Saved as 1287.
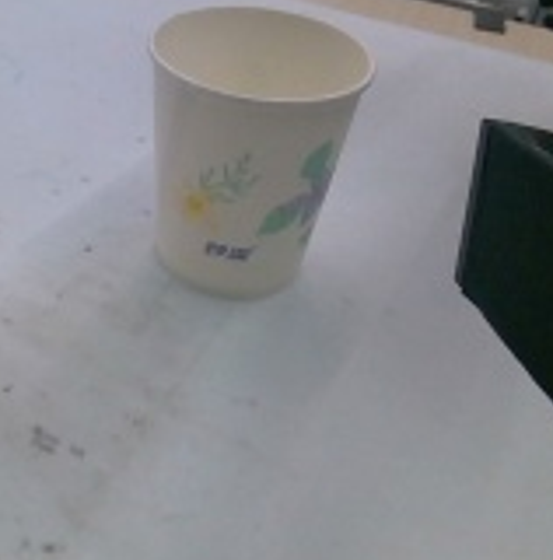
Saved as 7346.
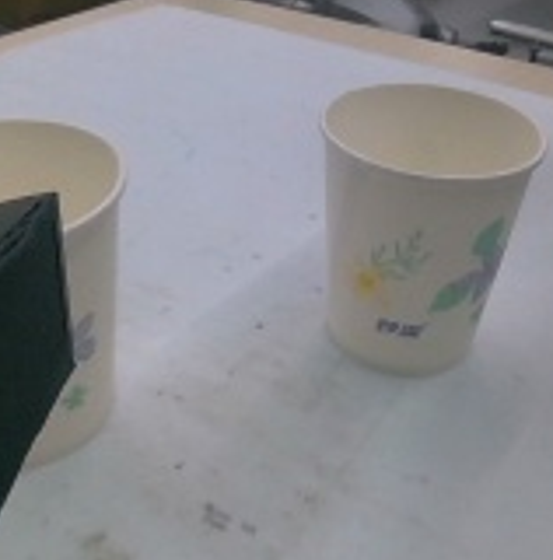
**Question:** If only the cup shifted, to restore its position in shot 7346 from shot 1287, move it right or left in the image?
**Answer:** right

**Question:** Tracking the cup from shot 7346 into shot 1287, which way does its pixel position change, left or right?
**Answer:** left

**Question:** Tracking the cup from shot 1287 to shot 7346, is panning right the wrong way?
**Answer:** no

